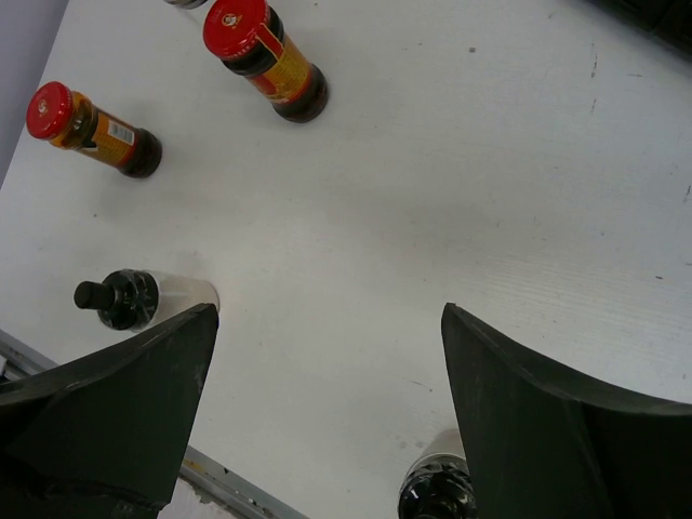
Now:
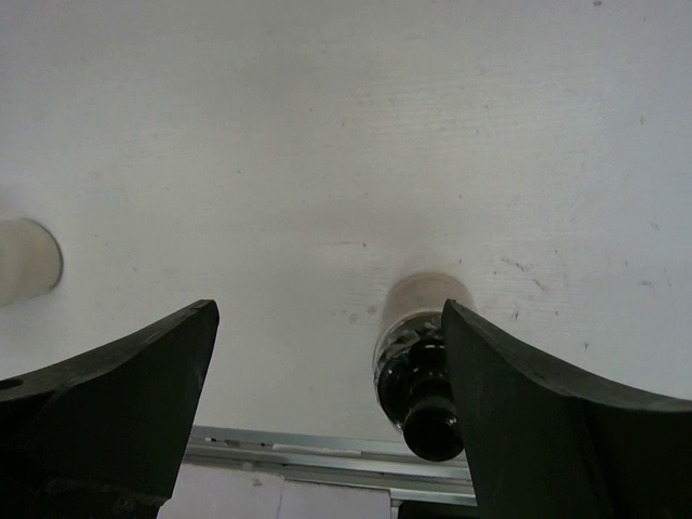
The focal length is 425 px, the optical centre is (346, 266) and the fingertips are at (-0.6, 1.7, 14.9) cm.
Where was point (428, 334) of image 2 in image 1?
[449, 470]
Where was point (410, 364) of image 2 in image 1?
[429, 488]
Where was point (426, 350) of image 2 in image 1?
[446, 482]
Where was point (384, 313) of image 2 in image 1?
[426, 448]
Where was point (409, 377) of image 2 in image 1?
[425, 498]
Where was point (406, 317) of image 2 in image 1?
[439, 454]
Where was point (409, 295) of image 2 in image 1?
[450, 442]
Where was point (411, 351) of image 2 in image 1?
[433, 478]
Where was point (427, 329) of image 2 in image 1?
[450, 466]
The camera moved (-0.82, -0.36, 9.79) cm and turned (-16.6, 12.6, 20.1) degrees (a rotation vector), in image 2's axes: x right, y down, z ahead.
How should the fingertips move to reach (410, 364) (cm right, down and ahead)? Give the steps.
Match in image 1: (429, 488)
Lens distortion: small
Corrected for the turn = (429, 488) rotated by (16.6, -12.6, -20.1) degrees = (375, 325)
Disparity in y = 325 − 364 = -39 px
Pixels from centre = 325 − 266 = 59 px
Depth = (focal length × move down − pixels from centre × move ahead) / disparity = (425 × (-0.36) − 59 × 9.79) / (-39) = (-153 − 577.61) / (-39) = -730.61 / (-39) = 18.7 cm
Right of the camera = (x − centre x) × depth / focal length = (410 − 346) × 18.7 / 425 = 2.8 cm
Down from the camera = (y − centre y) × depth / focal length = (364 − 266) × 18.7 / 425 = 4.3 cm
Offset = (right, down, depth) − fingertips = (2.8, 4.3, 18.7) − (-0.6, 1.7, 14.9) = (3.4, 2.6, 3.8) cm
Between the fingers? no
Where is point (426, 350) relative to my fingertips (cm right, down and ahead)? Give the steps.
Match in image 1: (446, 482)
Lens distortion: small
Corrected for the turn = (446, 482) rotated by (16.6, -12.6, -20.1) degrees = (387, 315)
Disparity in x = 387 − 426 = -39 px
Pixels from centre = 387 − 346 = 41 px
Depth = (focal length × move right − pixels from centre × move ahead) / disparity = (425 × (-0.82) − 41 × 9.79) / (-39) = (-348.5 − 401.39) / (-39) = -749.89 / (-39) = 19.2 cm
Right of the camera = (x − centre x) × depth / focal length = (426 − 346) × 19.2 / 425 = 3.6 cm
Down from the camera = (y − centre y) × depth / focal length = (350 − 266) × 19.2 / 425 = 3.8 cm
Offset = (right, down, depth) − fingertips = (3.6, 3.8, 19.2) − (-0.6, 1.7, 14.9) = (4.2, 2.1, 4.3) cm
Between the fingers? no
